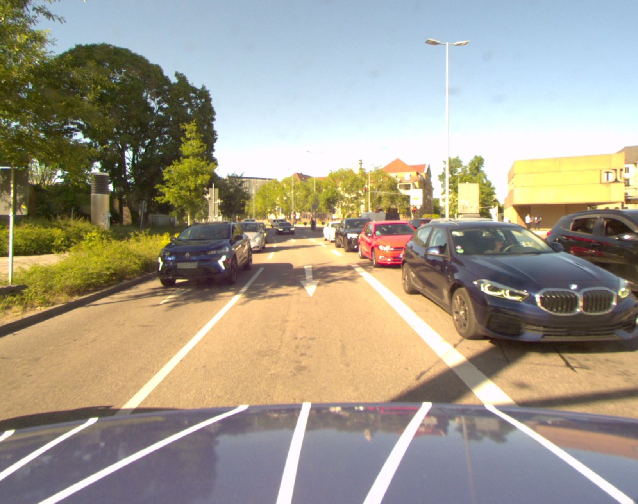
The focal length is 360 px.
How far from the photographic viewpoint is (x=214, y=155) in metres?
36.6

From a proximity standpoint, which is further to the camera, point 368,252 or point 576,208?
point 576,208

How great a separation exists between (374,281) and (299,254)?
8363 millimetres

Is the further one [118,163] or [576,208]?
[576,208]

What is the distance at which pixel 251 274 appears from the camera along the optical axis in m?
11.2

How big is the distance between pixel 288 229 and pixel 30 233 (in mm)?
25590

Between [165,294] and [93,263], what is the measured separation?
6.40ft

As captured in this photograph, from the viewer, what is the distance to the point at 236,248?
9.59 metres

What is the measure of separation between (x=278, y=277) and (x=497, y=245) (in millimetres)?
6226

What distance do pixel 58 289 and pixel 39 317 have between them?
1520mm

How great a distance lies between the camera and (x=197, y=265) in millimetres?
7997

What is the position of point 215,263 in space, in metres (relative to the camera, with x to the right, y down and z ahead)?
(-2.38, 0.24, 8.14)

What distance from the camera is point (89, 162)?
6.97 m

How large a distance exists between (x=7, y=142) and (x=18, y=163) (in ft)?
1.20

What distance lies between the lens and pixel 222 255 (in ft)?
27.5

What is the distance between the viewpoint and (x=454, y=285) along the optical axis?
474cm

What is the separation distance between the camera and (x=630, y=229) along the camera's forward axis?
19.8 ft

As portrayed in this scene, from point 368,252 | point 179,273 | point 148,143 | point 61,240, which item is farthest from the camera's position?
point 148,143

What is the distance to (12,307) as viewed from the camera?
626cm

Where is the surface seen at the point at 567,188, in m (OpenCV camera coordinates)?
(25.00, -6.49, 36.37)

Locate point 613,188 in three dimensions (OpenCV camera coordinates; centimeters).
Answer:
(2827, -616, 3484)

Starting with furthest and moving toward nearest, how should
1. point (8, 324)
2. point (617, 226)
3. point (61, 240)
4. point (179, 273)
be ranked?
point (61, 240), point (179, 273), point (617, 226), point (8, 324)
